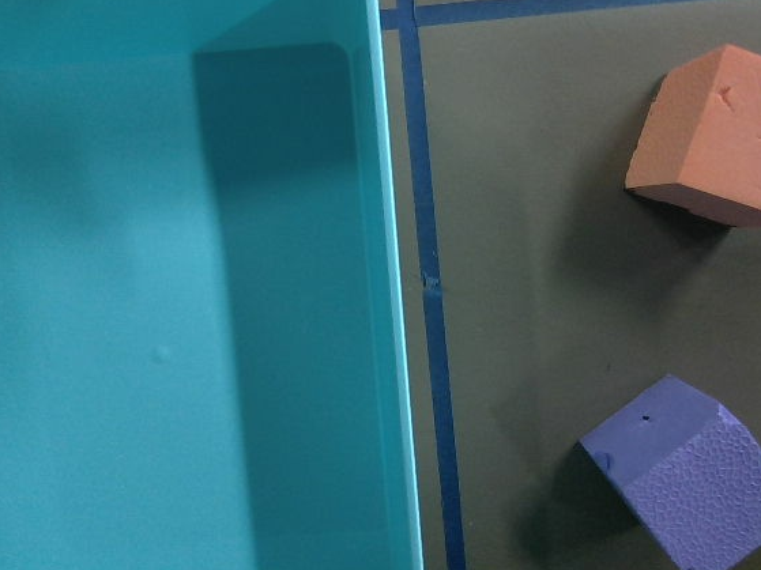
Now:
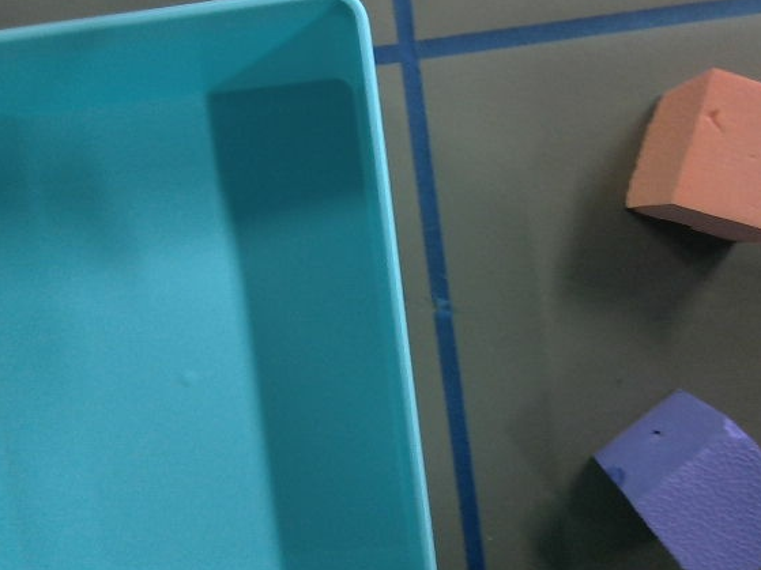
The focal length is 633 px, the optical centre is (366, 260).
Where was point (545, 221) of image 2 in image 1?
[541, 199]
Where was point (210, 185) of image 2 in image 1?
[191, 150]
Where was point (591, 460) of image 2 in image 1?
[577, 445]
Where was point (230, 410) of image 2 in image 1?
[207, 388]
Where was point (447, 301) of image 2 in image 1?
[437, 279]
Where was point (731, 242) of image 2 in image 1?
[728, 227]
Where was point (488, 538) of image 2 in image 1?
[470, 522]
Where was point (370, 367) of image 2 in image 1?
[356, 347]
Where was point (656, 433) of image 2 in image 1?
[645, 418]
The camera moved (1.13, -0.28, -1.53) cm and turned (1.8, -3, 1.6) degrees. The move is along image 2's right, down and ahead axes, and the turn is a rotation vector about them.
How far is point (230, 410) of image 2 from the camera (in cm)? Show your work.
In image 1: (207, 388)
Lens distortion: small
With the camera's turn undone = (207, 388) rotated by (-1.8, 3, -1.6) degrees = (245, 411)
Shift in x = 245 - 230 = 15 px
Pixels from centre = 245 - 366 = -121 px
Depth = (focal length * move right - pixels from centre * move ahead) / shift = (633 * 1.13 - (-121) * (-1.53)) / 15 = (715.29 - 185.13) / 15 = 530.16 / 15 = 35.3 cm
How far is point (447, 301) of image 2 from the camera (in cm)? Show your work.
In image 1: (437, 279)
Lens distortion: small
With the camera's turn undone = (437, 279) rotated by (-1.8, 3, -1.6) degrees = (472, 297)
Shift in x = 472 - 447 = 25 px
Pixels from centre = 472 - 366 = 106 px
Depth = (focal length * move right - pixels from centre * move ahead) / shift = (633 * 1.13 - 106 * (-1.53)) / 25 = (715.29 - (-162.18)) / 25 = 877.47 / 25 = 35.1 cm
